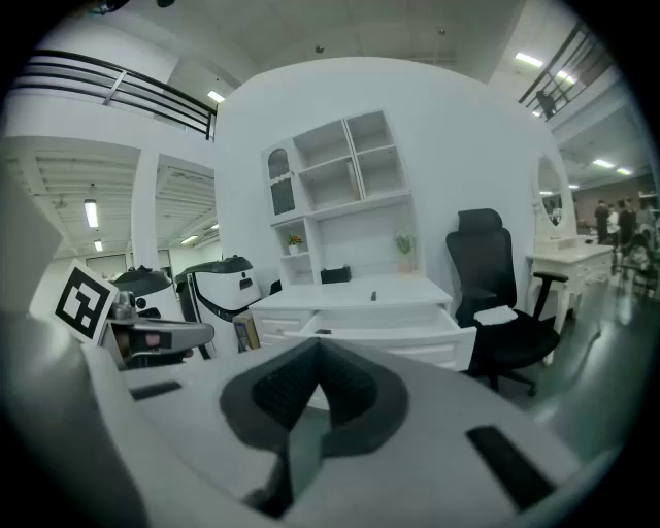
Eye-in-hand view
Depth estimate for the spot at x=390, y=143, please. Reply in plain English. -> It's 862 mm away.
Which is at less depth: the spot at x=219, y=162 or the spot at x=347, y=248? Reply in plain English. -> Should be the spot at x=347, y=248.
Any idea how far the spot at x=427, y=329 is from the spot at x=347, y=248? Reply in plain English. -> ~817 mm
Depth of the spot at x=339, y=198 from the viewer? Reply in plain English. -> The camera is 1161 mm from the spot at x=339, y=198.
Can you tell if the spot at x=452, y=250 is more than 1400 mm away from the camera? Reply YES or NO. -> NO
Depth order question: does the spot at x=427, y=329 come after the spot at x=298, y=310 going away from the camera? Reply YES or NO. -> NO
